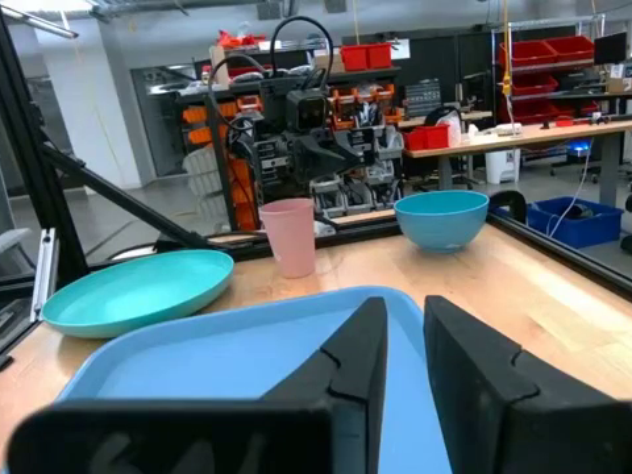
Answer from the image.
Actual length of the pink cup at (287, 248), please. [millimeters] Answer: The estimated length of the pink cup at (287, 248) is 124 mm.
Estimate depth: the pink cup at (287, 248). [millimeters] Answer: The camera depth at the pink cup at (287, 248) is 652 mm.
the pink cup at (287, 248), width
[millimeters] Answer: The width across the pink cup at (287, 248) works out to 68 mm.
